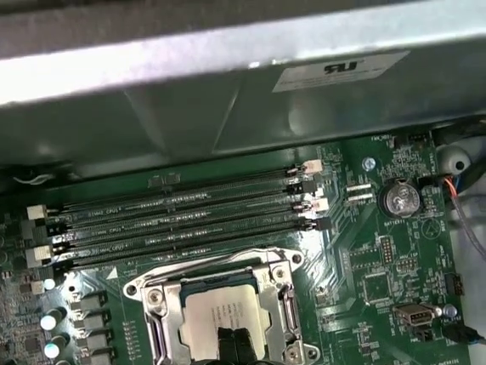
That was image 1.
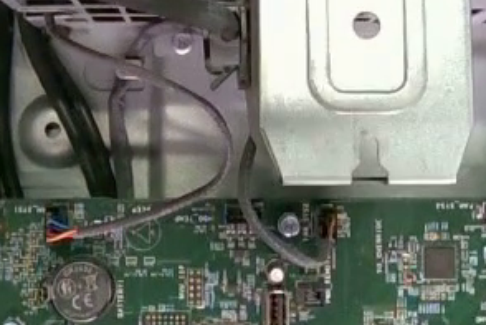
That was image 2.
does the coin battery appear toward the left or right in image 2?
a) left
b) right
a
